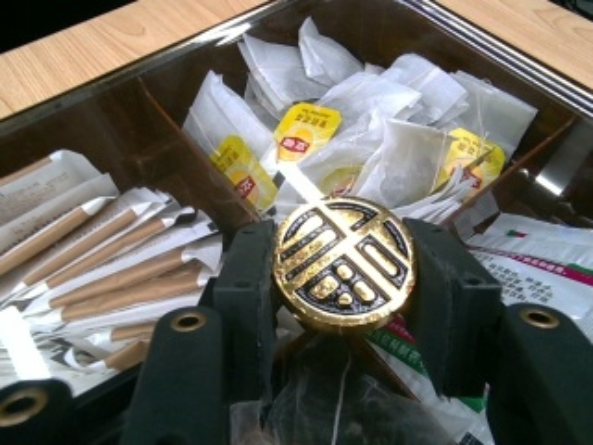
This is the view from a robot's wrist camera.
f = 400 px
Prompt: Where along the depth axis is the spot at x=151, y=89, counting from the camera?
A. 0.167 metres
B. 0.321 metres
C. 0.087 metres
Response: A

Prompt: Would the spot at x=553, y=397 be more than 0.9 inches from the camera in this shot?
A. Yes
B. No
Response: A

